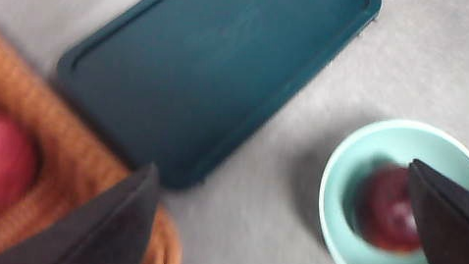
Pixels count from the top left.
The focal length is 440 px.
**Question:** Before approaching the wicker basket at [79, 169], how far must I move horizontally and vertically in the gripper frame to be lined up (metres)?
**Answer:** You'd move 0.133 m to the left and 0.092 m down.

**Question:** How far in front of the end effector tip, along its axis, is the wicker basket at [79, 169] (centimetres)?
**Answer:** I'd say 14.3 cm.

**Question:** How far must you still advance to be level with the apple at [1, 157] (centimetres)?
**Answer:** 13.4 cm along the approach axis.

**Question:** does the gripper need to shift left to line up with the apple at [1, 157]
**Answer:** Yep.

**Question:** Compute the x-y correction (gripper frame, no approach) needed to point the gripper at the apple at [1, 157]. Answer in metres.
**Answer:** To line the gripper up with the apple at [1, 157] in its own frame, it should move 0.176 m to the left and 0.078 m down.

